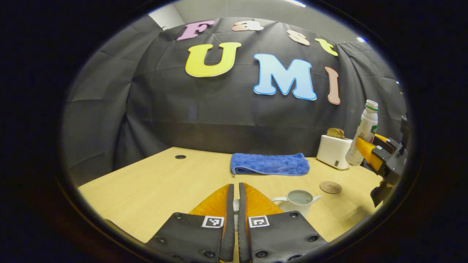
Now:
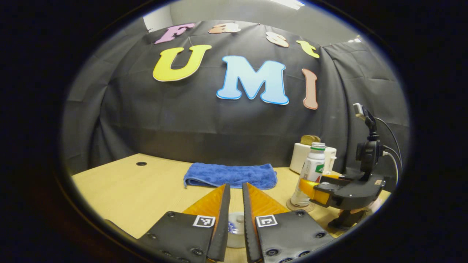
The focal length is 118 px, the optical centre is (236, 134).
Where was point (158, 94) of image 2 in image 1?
[194, 89]
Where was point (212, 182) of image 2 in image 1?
[258, 170]
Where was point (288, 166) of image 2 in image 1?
[315, 156]
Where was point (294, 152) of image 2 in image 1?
[321, 144]
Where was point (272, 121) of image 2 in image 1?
[302, 115]
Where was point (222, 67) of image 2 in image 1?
[255, 64]
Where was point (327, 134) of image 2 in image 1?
[348, 127]
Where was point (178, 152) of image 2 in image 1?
[216, 144]
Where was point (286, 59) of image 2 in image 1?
[310, 57]
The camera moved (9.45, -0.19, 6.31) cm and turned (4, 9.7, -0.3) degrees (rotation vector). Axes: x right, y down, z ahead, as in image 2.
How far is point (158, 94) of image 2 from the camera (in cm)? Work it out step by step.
In image 1: (194, 89)
Lens distortion: too large to triangulate
Estimated depth ≈ 52.7 cm
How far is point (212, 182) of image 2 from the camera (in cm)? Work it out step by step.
In image 1: (258, 170)
Lens distortion: too large to triangulate
Estimated depth ≈ 39.3 cm
